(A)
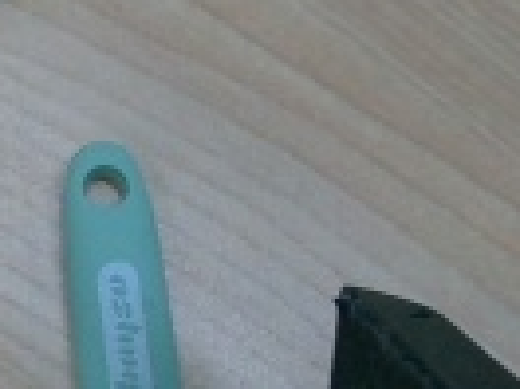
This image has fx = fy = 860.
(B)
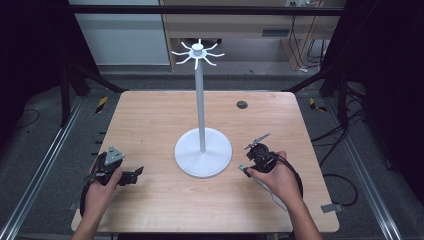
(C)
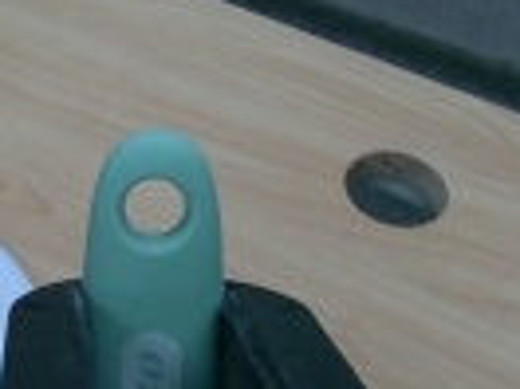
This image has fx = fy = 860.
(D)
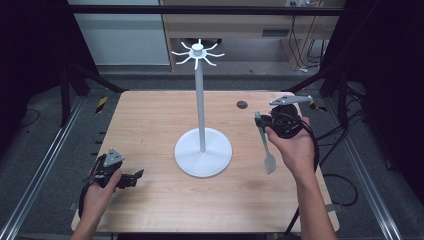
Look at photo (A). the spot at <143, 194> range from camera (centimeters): 15
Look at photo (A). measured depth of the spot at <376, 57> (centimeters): 17
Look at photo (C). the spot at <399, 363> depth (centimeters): 37
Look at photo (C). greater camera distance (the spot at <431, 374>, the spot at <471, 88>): spot at <471, 88>
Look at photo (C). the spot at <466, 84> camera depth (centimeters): 143
